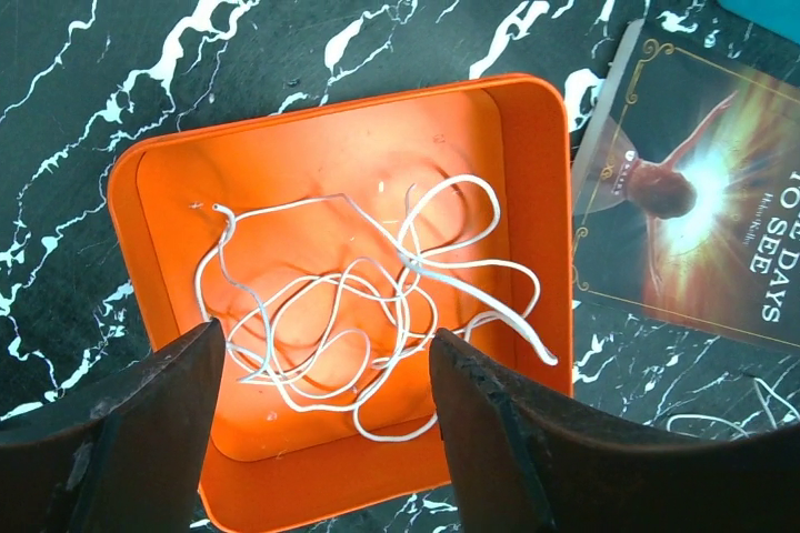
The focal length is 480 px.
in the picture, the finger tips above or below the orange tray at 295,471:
above
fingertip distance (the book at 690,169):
24.4 centimeters
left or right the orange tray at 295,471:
left
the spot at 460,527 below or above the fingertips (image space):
below
